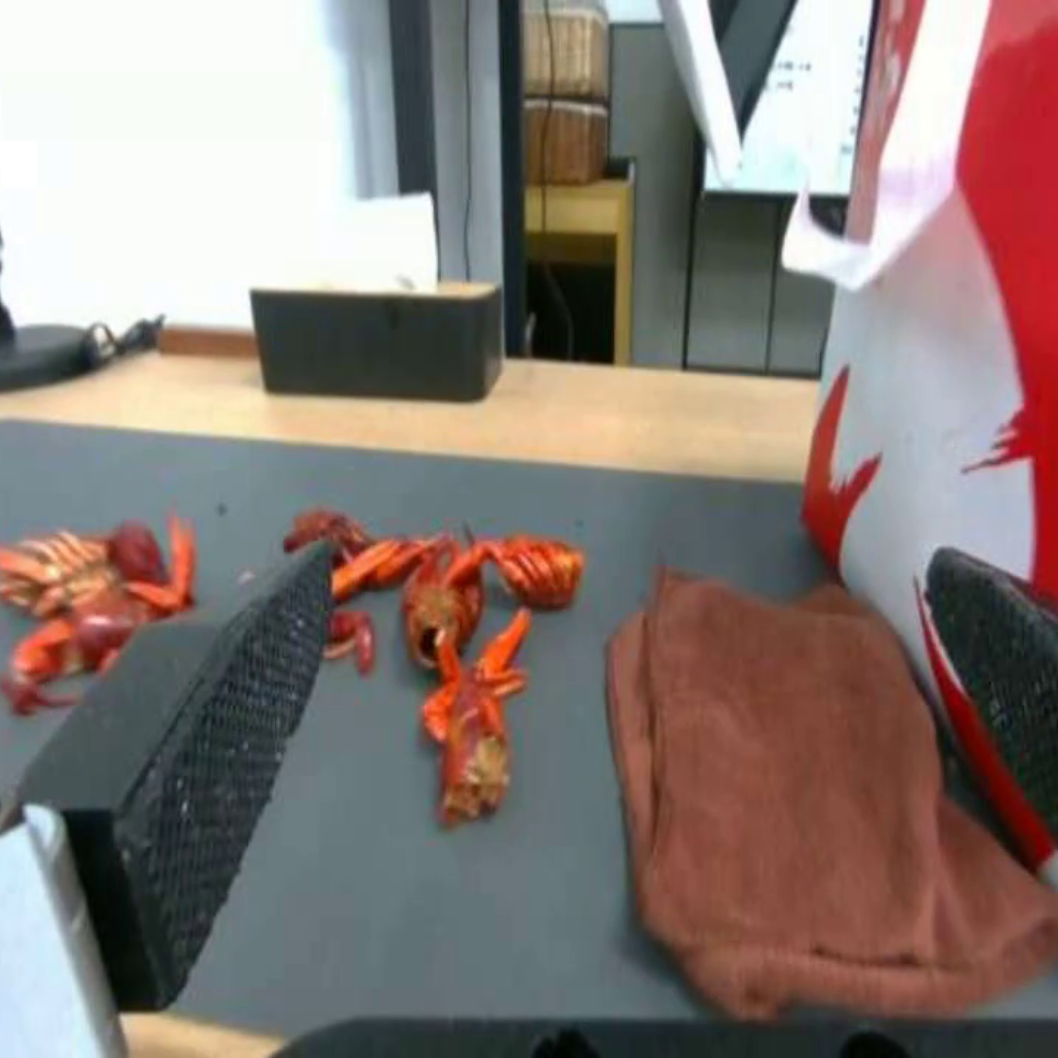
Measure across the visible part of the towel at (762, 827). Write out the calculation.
Actual size: about 13.0 cm
Endpoints: (637, 906), (932, 721)
Size in the image = sqrt((932 - 637)^2 + (906 - 721)^2) = 348 px
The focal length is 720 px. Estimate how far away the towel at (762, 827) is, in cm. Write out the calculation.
Distance = focal length * actual size / size in the image = 720 * 13.0 / 348 = 26.9 cm
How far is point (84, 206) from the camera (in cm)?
87.9
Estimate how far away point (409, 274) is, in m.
0.714
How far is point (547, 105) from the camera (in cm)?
235.3
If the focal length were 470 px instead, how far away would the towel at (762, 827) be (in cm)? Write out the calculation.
Distance = focal length * actual size / size in the image = 470 * 13.0 / 348 = 17.6 cm
